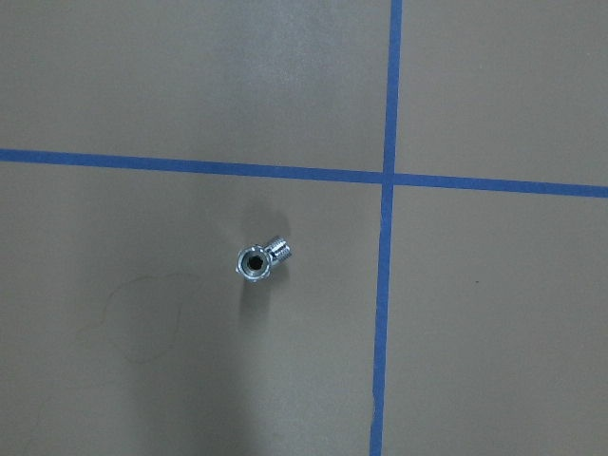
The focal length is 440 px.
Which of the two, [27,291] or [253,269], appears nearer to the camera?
[253,269]

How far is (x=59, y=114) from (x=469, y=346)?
39.4 cm

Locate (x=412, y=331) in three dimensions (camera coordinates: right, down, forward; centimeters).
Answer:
(9.1, 8.8, 37.0)

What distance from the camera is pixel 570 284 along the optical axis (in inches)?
14.90

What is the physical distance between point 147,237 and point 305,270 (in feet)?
0.436

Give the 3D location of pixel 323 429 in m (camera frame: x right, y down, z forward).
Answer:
(0.016, 0.168, 0.362)

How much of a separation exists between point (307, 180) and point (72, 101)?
0.672 ft

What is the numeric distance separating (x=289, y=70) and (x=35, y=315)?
0.290 m

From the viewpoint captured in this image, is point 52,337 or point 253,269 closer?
point 253,269

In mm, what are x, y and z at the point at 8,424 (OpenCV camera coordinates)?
(-237, 159, 349)

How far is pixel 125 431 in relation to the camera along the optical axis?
0.354 m

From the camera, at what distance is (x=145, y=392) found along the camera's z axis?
0.356m

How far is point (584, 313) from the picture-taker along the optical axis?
0.378 metres

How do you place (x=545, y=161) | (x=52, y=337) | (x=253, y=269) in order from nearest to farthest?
1. (x=253, y=269)
2. (x=52, y=337)
3. (x=545, y=161)

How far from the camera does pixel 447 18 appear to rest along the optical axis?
38.2 centimetres

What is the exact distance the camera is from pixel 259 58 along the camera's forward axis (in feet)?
1.221

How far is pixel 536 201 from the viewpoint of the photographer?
0.380 m

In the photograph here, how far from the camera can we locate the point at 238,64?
0.371 metres

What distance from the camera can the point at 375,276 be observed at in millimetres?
370

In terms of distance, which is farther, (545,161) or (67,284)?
(545,161)

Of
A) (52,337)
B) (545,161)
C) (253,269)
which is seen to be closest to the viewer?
(253,269)

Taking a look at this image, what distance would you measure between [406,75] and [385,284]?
0.181 m
